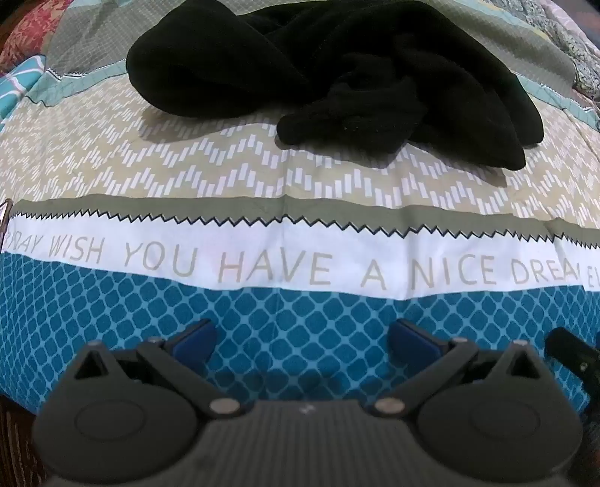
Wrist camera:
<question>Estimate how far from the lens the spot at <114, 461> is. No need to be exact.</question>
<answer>3 cm.</answer>
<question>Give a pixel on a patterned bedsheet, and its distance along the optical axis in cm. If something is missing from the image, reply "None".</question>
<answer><300, 307>, 14 cm</answer>
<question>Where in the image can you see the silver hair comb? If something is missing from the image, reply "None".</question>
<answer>None</answer>
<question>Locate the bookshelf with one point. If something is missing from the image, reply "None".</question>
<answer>None</answer>
